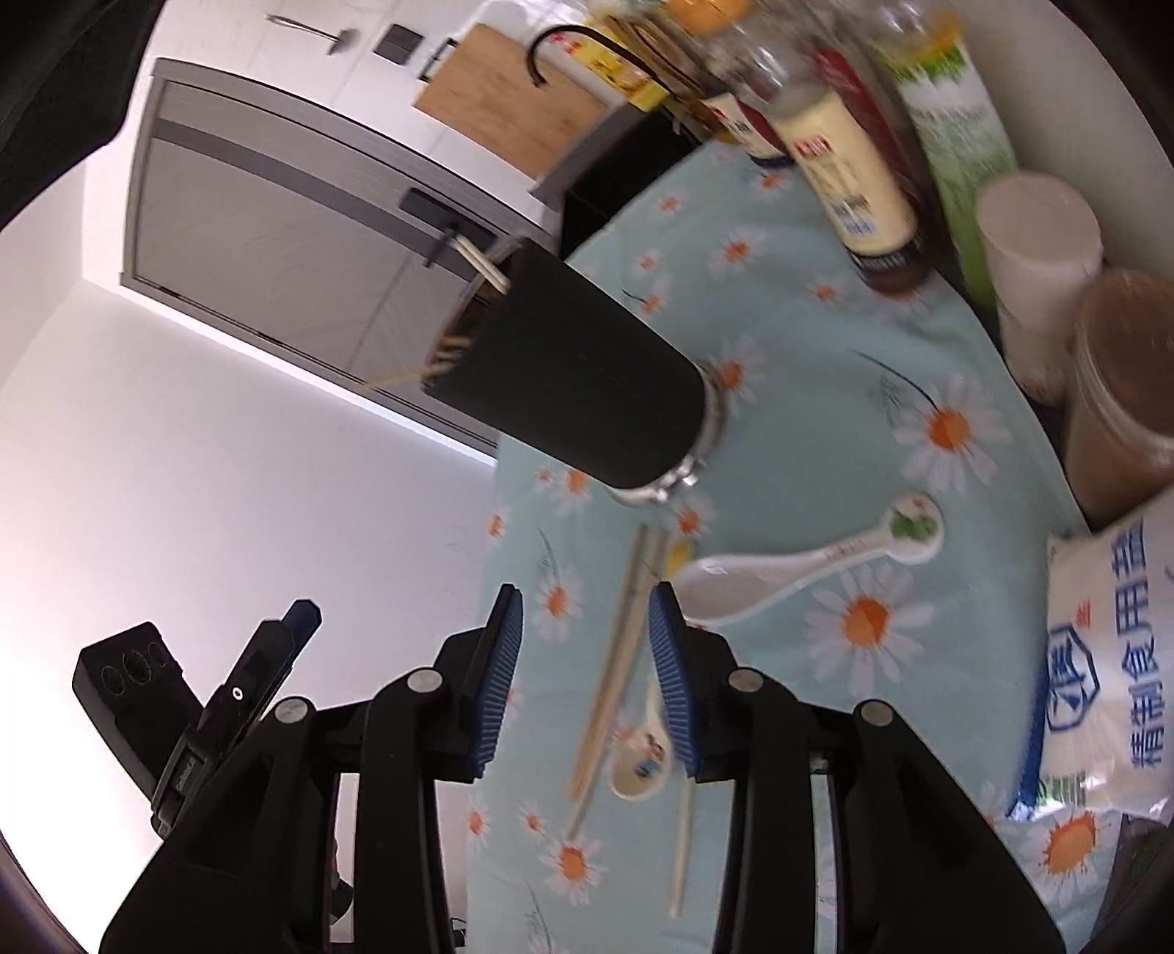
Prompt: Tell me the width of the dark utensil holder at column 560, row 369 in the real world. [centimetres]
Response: About 9.8cm.

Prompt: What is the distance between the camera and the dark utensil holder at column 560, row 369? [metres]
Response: About 0.226m.

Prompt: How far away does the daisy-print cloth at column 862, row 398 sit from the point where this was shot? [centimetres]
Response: About 20.6cm.

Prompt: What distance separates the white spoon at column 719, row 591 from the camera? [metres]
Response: About 0.220m.

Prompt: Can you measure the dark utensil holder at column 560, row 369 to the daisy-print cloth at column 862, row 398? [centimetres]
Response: About 16.4cm.

